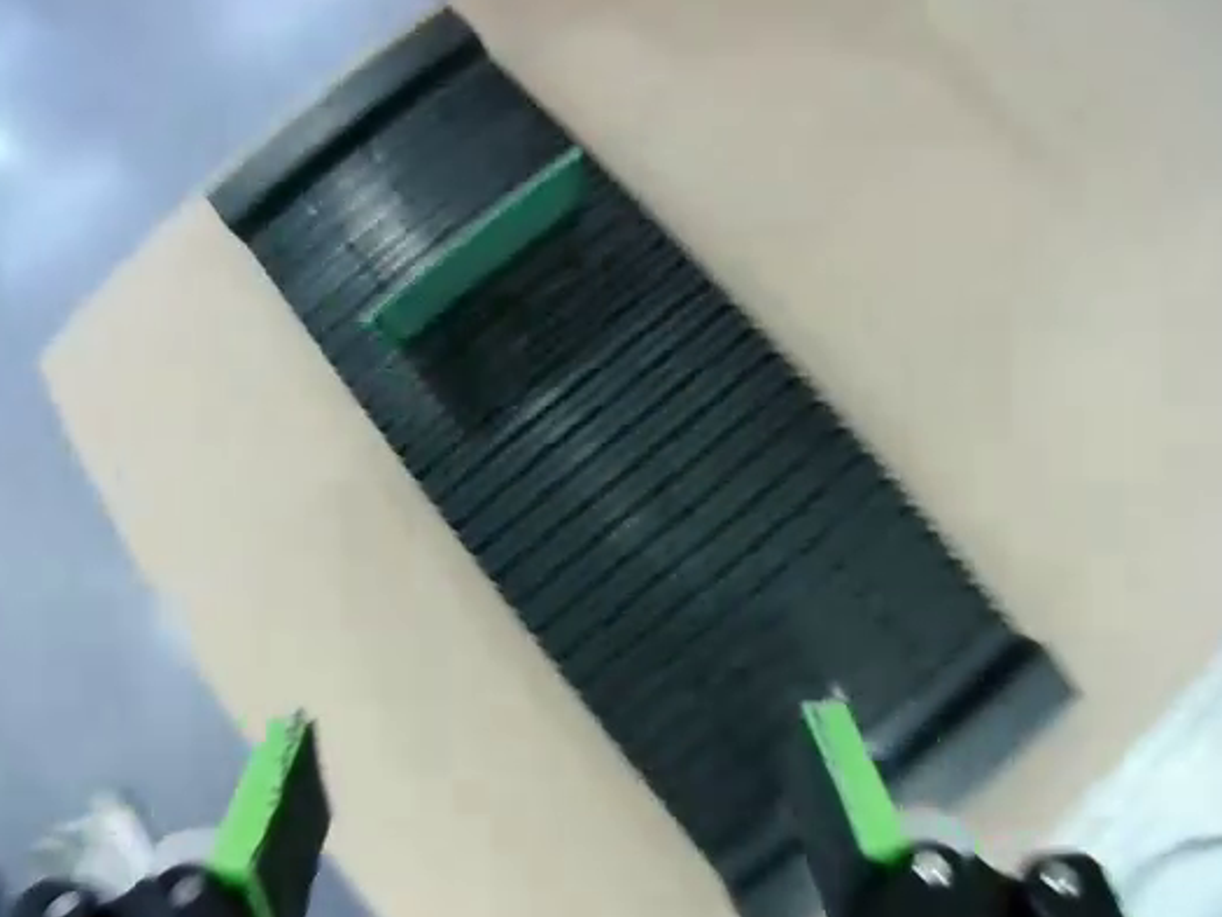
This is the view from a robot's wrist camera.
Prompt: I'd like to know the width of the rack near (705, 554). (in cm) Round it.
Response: 17cm

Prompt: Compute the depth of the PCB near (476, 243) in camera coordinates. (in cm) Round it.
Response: 37cm

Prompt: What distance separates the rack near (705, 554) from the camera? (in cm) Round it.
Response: 37cm

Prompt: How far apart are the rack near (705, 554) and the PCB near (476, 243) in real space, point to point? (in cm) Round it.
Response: 18cm

